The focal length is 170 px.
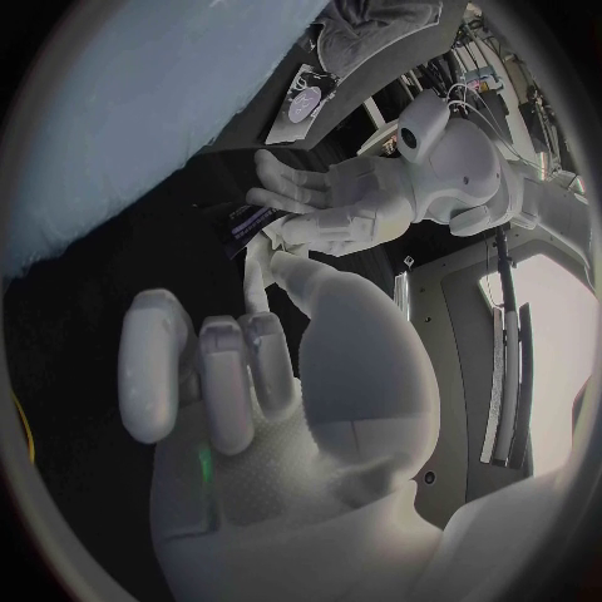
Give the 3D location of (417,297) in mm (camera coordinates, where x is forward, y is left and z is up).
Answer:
(2027, -1696, 34)

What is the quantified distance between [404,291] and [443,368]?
52.19 inches

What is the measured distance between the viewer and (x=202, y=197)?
1.792 ft

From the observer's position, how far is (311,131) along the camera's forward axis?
0.427 m

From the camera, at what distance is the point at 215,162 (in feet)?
1.999

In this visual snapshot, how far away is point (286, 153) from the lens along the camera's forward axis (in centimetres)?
100.9

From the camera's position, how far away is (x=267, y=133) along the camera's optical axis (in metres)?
0.311

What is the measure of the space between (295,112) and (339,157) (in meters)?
2.061

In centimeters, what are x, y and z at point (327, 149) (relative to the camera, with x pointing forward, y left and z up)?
(162.2, -35.9, 138.3)

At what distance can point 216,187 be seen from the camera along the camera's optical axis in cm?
59.8

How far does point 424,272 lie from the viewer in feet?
7.281

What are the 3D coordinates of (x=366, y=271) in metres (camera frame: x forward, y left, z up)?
(1.665, -0.733, 0.246)

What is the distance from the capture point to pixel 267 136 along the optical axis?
0.313 meters

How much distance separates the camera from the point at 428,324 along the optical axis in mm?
1626

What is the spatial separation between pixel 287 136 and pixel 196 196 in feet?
1.332
